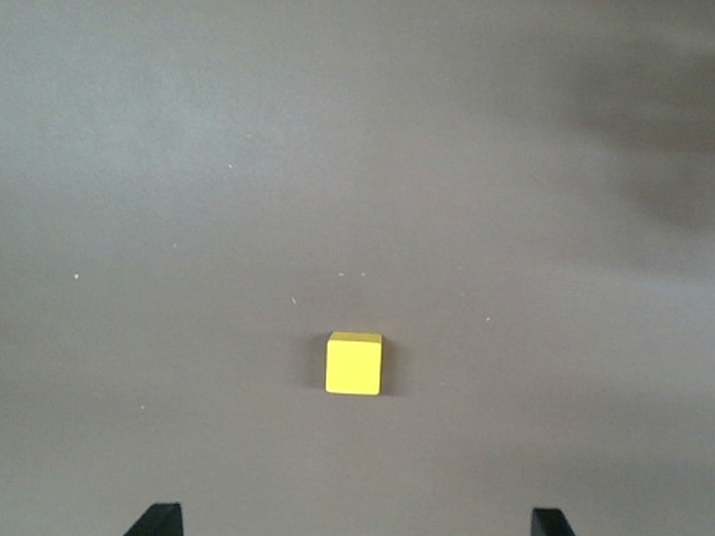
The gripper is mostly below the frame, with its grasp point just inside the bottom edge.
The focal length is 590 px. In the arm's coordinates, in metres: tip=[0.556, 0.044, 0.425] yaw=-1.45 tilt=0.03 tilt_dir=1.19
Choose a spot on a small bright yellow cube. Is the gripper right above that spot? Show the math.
Small bright yellow cube: at (352, 351)
Where the gripper would land: (399, 323)
Gap right in the picture: about -0.042 m
Gap up in the picture: about -0.019 m
Picture right, in the arm's axes = (cos(yaw), sin(yaw)) = (cos(-1.45), sin(-1.45)) = (0.121, -0.993)
Picture up, in the arm's axes = (-sin(yaw), cos(yaw)) = (0.993, 0.121)
Move = gap right * picture right + gap up * picture up = -0.042 * (0.121, -0.993) + (-0.019) * (0.993, 0.121) = (-0.024, 0.039) m
Target = tip + move = (0.556, 0.044) + (-0.024, 0.039) = (0.532, 0.083) m
Length of the move = sqrt((-0.024)^2 + 0.039^2) = 0.046 m
Lined up (within 0.02 m)? 0.046 >= 0.02, so no
